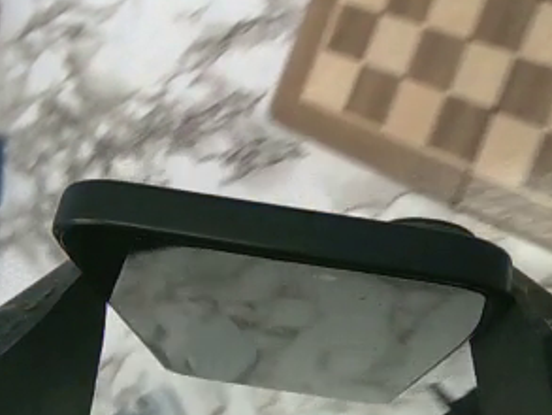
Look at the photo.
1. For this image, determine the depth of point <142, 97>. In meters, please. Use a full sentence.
The depth of point <142, 97> is 0.575 m.
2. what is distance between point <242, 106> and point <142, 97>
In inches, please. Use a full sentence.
Point <242, 106> and point <142, 97> sit about 4.0 in from each other.
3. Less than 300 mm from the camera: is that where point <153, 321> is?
Yep
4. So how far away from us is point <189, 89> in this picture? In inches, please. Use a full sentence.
Point <189, 89> lies at roughly 21.5 in from the camera.
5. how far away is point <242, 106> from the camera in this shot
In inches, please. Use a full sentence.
In camera coordinates, point <242, 106> has a depth of 20.2 in.
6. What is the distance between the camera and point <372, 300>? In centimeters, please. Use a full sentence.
From the viewpoint of this photo, point <372, 300> is 12.6 cm away.
